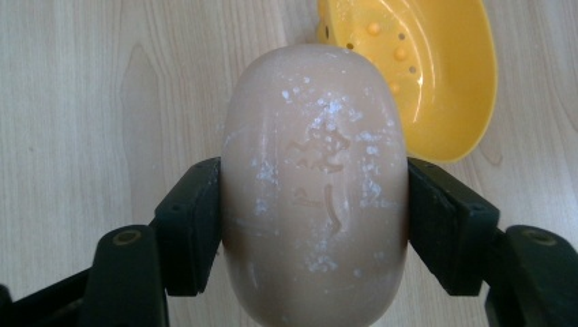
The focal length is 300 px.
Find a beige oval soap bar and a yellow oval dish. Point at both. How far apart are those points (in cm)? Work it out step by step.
Beige oval soap bar: pixel (314, 177), depth ≈ 7.6 cm
Yellow oval dish: pixel (421, 37), depth ≈ 17.6 cm
Difference in the image plane ≈ 10.8 cm
Depth difference = 17.6 − 7.6 = 10.0 cm
Total distance = √(difference in the image plane² + depth difference²) = √(10.8² + 10.0²) = 14.7 cm
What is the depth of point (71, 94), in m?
0.176
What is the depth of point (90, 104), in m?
0.176
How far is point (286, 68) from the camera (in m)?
0.083
